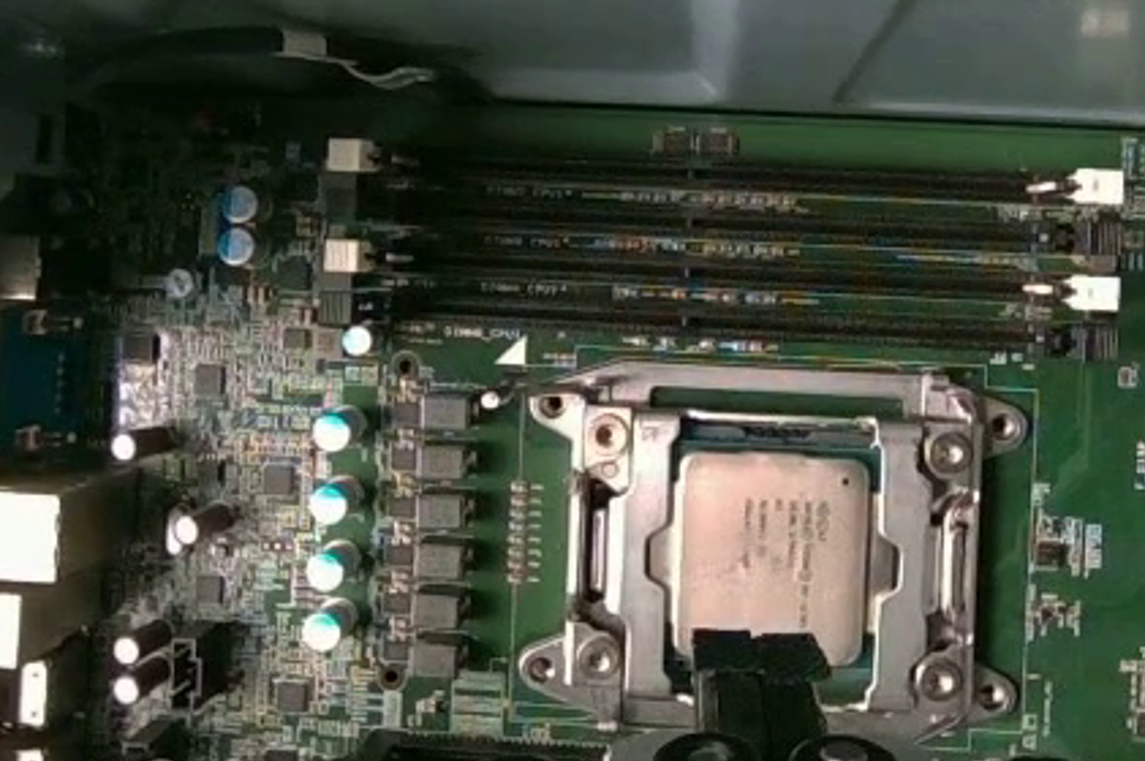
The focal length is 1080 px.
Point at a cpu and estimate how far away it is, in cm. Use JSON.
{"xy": [771, 547], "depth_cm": 21.7}
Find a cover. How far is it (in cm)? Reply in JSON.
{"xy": [618, 496], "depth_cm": 22.1}
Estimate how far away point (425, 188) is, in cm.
22.8
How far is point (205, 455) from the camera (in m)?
0.23
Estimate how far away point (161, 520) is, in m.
0.23
